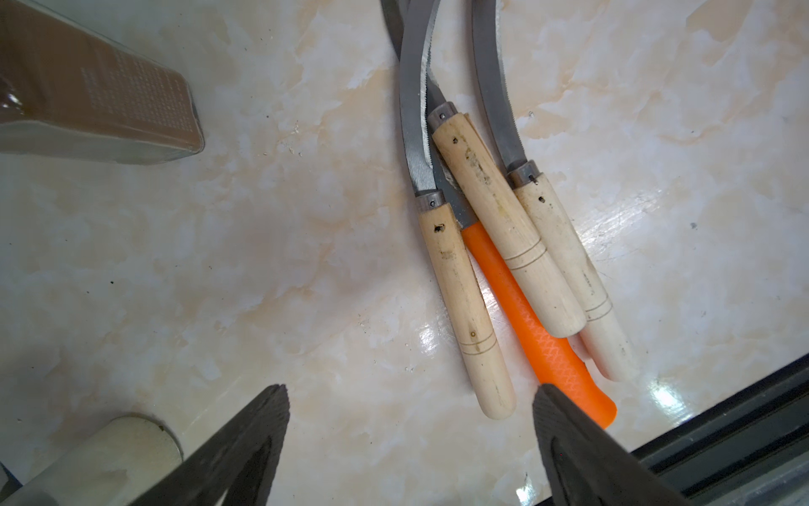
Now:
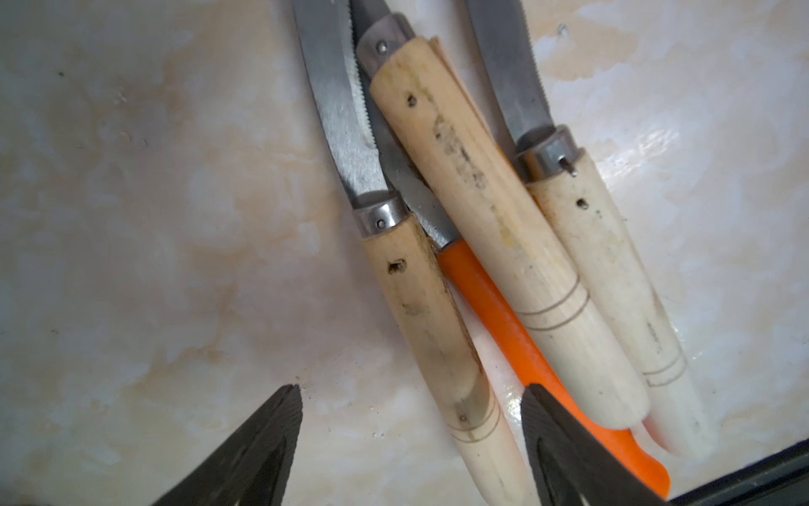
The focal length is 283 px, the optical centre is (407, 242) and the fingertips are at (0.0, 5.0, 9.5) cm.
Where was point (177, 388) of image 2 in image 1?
[276, 317]
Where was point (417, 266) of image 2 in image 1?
[451, 229]
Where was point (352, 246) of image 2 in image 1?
[408, 224]
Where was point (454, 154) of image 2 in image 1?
[475, 167]
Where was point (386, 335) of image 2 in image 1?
[423, 287]
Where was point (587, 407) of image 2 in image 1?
[547, 319]
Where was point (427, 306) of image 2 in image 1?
[455, 254]
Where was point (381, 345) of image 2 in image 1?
[419, 295]
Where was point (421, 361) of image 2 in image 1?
[448, 293]
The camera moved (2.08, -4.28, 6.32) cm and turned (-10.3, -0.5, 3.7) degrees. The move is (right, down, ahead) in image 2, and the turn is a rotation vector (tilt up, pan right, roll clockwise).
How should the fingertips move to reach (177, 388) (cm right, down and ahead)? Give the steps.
Match in image 1: (276, 317)
Lens distortion: small
With the camera's turn undone = (276, 317) rotated by (10.3, 0.5, -3.7) degrees = (287, 272)
Disparity in y = 272 - 388 = -116 px
Pixels from centre = 272 - 242 = 30 px
Depth = (focal length × move down - pixels from centre × move ahead) / disparity = (283 × (-4.28) - 30 × 6.32) / (-116) = (-1211.24 - 189.6) / (-116) = -1400.84 / (-116) = 12.1 cm
Right of the camera ≈ -9.9 cm
Down from the camera ≈ 5.8 cm
Offset = (right, down, depth) - fingertips = (-9.9, 5.8, 12.1) - (0.0, 5.0, 9.5) = (-9.9, 0.8, 2.6) cm
If I closed now, would that point be between the fingertips? no
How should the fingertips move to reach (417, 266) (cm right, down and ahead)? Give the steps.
Match in image 1: (451, 229)
Lens distortion: small
With the camera's turn undone = (451, 229) rotated by (10.3, 0.5, -3.7) degrees = (452, 174)
Disparity in y = 174 - 266 = -92 px
Pixels from centre = 174 - 242 = -68 px
Depth = (focal length × move down - pixels from centre × move ahead) / disparity = (283 × (-4.28) - (-68) × 6.32) / (-92) = (-1211.24 - (-429.76)) / (-92) = -781.48 / (-92) = 8.5 cm
Right of the camera = (x - centre x) × depth / focal length = (417 - 407) × 8.5 / 283 = 0.3 cm
Down from the camera = (y - centre y) × depth / focal length = (266 - 242) × 8.5 / 283 = 0.7 cm
Offset = (right, down, depth) - fingertips = (0.3, 0.7, 8.5) - (0.0, 5.0, 9.5) = (0.3, -4.3, -1.0) cm
If I closed now, would that point be between the fingertips? no
